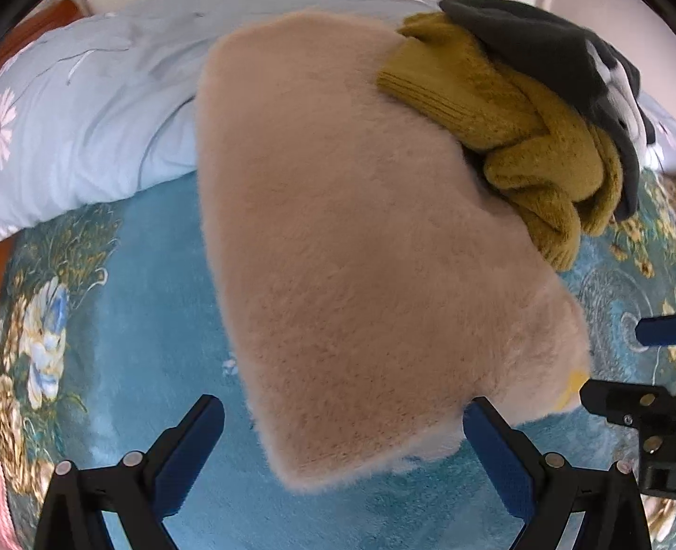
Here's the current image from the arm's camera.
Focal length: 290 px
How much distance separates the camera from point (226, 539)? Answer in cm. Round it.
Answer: 13 centimeters.
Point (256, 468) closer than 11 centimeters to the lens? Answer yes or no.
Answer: No.
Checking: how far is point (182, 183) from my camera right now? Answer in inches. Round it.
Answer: 11 inches.
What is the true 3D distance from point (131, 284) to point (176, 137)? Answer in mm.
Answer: 185 millimeters.
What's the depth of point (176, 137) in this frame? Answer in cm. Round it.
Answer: 28 centimeters.
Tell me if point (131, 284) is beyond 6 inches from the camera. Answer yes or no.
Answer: Yes.
